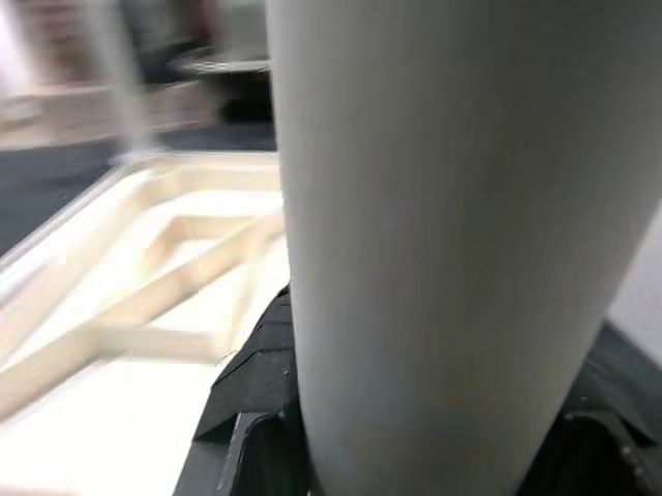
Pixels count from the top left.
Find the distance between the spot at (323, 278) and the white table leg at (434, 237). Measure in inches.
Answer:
0.6
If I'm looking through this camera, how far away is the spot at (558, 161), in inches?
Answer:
1.6
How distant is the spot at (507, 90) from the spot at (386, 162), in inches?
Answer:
0.5
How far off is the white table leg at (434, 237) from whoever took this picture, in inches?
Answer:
1.8
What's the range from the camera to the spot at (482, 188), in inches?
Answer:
1.7
